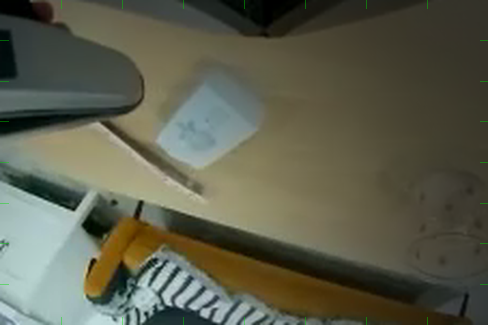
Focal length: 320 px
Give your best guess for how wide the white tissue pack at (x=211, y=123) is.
2.8 inches
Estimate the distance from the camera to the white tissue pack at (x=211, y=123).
12.3 inches
